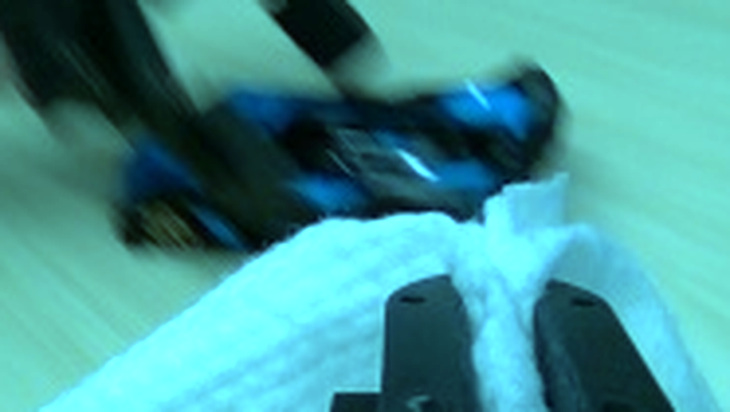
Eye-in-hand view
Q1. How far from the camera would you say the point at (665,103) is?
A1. 30.1 cm

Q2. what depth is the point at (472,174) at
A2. 24.5 cm

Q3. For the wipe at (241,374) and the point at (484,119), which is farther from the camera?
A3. The point at (484,119)

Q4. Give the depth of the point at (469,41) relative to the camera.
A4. 35.8 cm

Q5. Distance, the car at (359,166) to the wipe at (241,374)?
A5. 13.9 cm

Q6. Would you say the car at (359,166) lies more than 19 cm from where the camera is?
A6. Yes

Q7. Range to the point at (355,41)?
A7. 30.3 cm

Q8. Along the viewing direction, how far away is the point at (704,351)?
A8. 21.2 cm

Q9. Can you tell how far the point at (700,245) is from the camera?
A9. 24.2 cm

